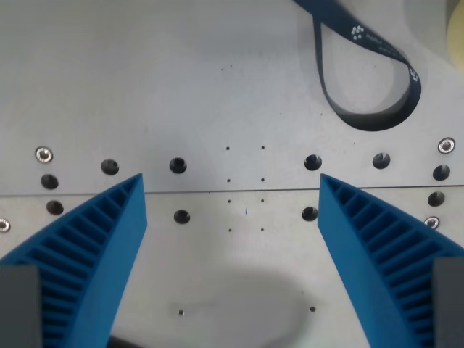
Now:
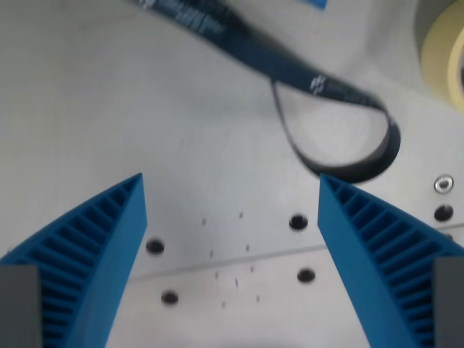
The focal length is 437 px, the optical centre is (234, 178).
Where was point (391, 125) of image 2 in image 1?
[413, 82]
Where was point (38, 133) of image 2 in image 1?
[90, 37]
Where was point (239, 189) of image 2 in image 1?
[266, 122]
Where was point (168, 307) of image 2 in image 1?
[180, 225]
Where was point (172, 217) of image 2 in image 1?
[199, 139]
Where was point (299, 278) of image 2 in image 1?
[303, 216]
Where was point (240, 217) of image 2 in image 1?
[260, 150]
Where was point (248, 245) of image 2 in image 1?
[263, 177]
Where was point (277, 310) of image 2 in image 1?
[277, 243]
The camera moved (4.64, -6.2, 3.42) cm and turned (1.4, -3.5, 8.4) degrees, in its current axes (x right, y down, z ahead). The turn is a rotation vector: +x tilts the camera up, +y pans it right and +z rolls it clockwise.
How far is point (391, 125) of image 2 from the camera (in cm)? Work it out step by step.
In image 1: (413, 82)
Lens distortion: small
With the camera's turn undone = (413, 82) rotated by (-1.4, 3.5, -8.4) degrees = (428, 63)
Disparity in y = 63 - 125 = -62 px
Pixels from centre = 63 - 178 = -115 px
Depth = (focal length * move down - pixels from centre * move ahead) / disparity = (437 * (-6.2) - (-115) * 3.42) / (-62) = (-2709.4 - (-393.3)) / (-62) = -2316.1 / (-62) = 37.4 cm
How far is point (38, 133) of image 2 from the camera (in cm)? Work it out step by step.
In image 1: (90, 37)
Lens distortion: small
With the camera's turn undone = (90, 37) rotated by (-1.4, 3.5, -8.4) degrees = (102, 71)
Disparity in x = 102 - 38 = 64 px
Pixels from centre = 102 - 234 = -132 px
Depth = (focal length * move right - pixels from centre * move ahead) / disparity = (437 * 4.64 - (-132) * 3.42) / 64 = (2027.68 - (-451.44)) / 64 = 2479.12 / 64 = 38.7 cm
